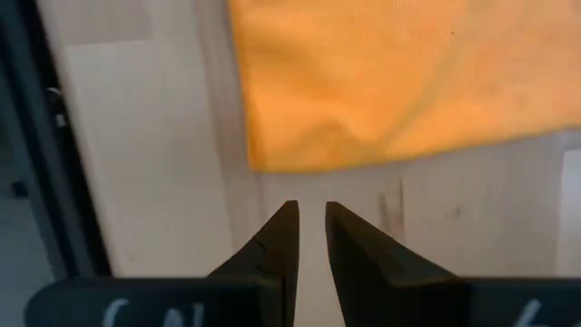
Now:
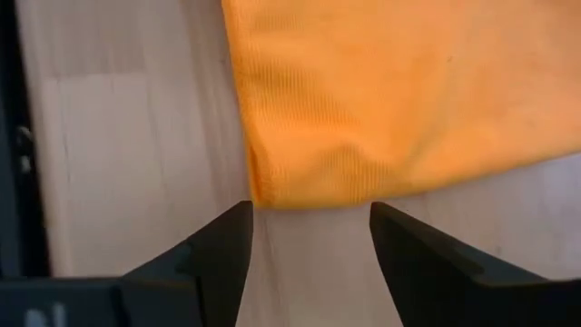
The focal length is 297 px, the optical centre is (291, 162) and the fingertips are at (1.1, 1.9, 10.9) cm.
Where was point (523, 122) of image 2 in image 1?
[515, 100]
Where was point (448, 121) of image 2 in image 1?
[437, 96]
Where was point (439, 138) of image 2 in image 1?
[425, 114]
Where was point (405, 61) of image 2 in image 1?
[406, 34]
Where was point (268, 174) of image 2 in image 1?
[262, 142]
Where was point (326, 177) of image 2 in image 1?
[313, 147]
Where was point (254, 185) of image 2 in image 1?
[251, 150]
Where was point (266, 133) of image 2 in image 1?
[263, 104]
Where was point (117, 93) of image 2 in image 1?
[128, 57]
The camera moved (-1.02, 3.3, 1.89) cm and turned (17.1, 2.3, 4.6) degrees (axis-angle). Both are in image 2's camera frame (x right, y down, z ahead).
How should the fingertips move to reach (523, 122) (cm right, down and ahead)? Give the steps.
In image 1: (515, 100)
Lens distortion: small
Without the rotation = (515, 100) rotated by (-17.1, -2.3, -4.6) degrees = (490, 174)
Parallax in y = 174 - 122 = 52 px
Pixels from centre = 174 - 162 = 12 px
Depth = (focal length * move down - pixels from centre * move ahead) / parallax = (297 * 3.3 - 12 * 1.89) / 52 = (980.1 - 22.68) / 52 = 957.42 / 52 = 18.4 cm
Right of the camera ≈ 14.6 cm
Down from the camera ≈ -2.5 cm
From the fingertips = (right, down, depth) - fingertips = (14.6, -2.5, 18.4) - (1.1, 1.9, 10.9) = (13.5, -4.4, 7.5) cm
Between the fingers? no
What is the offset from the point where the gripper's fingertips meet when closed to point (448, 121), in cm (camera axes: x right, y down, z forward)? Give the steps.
In image 1: (437, 96)
Lens distortion: small
Without the rotation = (437, 96) rotated by (-17.1, -2.3, -4.6) degrees = (417, 176)
Parallax in y = 176 - 121 = 55 px
Pixels from centre = 176 - 162 = 14 px
Depth = (focal length * move down - pixels from centre * move ahead) / parallax = (297 * 3.3 - 14 * 1.89) / 55 = (980.1 - 26.46) / 55 = 953.64 / 55 = 17.3 cm
Right of the camera = (x - centre x) * depth / focal length = (448 - 291) * 17.3 / 297 = 9.1 cm
Down from the camera = (y - centre y) * depth / focal length = (121 - 162) * 17.3 / 297 = -2.4 cm
From the fingertips = (right, down, depth) - fingertips = (9.1, -2.4, 17.3) - (1.1, 1.9, 10.9) = (8.0, -4.3, 6.4) cm
Between the fingers? no
